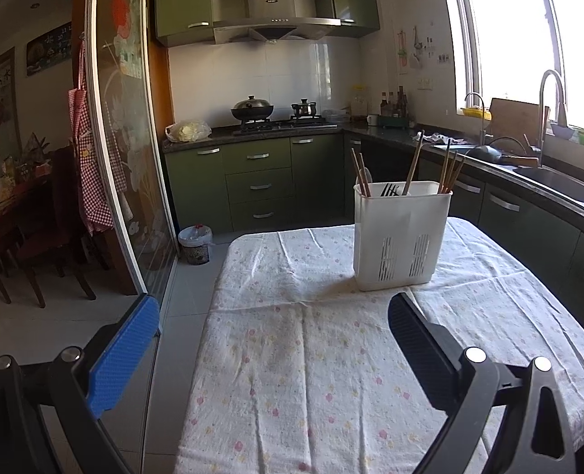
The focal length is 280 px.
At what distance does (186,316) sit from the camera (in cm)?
138.8

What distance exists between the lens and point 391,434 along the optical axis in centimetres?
21.5

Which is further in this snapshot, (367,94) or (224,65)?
(367,94)

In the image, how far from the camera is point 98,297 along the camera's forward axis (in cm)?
147.3

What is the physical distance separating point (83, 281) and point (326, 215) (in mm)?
1840

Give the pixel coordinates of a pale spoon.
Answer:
(366,179)

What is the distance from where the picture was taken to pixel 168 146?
167.2cm

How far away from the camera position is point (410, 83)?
1730mm

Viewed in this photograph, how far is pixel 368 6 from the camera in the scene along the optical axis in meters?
1.61

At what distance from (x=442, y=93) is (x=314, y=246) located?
161.6cm

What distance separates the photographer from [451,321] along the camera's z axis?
1.120 feet

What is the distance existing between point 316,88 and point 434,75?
3.562 ft

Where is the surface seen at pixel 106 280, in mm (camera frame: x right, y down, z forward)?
(-1299, 334, 1643)

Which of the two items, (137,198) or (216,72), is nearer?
(137,198)

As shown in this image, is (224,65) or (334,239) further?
(224,65)

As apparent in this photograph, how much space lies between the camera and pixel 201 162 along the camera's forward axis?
1.77m

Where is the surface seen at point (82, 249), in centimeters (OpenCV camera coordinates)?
(-168.7, 12.9, 179.3)

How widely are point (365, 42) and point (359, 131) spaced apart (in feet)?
3.75
